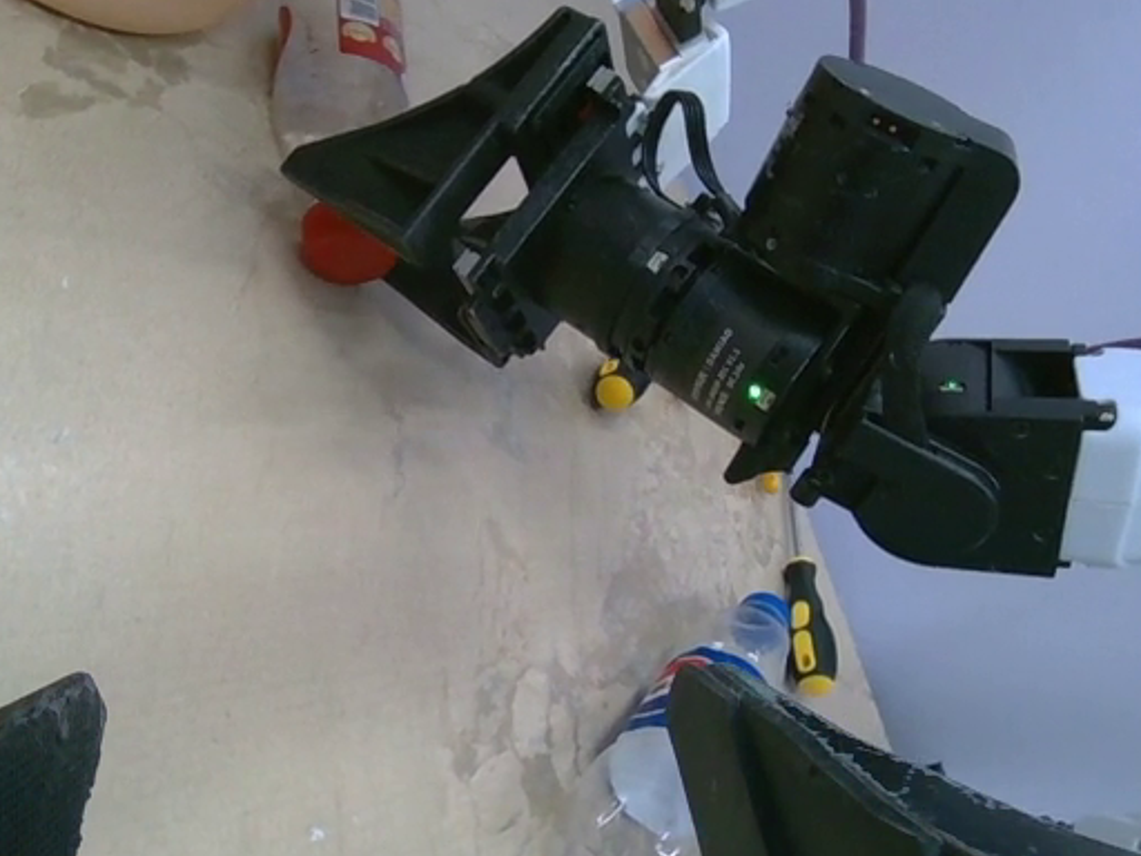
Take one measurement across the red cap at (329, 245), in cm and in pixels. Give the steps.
Real span: about 3.9 cm
Endpoints: (301, 227), (379, 279)
Span in pixels = sqrt((379 - 301)^2 + (279 - 227)^2) = 94 px
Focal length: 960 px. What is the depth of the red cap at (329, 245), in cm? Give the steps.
Distance from the camera = focal length * real span / span in pixels = 960 * 3.9 / 94 = 39.8 cm
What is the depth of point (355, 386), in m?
0.408
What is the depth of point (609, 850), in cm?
36.5
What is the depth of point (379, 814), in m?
0.340
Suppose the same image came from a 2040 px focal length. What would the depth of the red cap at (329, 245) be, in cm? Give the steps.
Distance from the camera = focal length * real span / span in pixels = 2040 * 3.9 / 94 = 84.6 cm
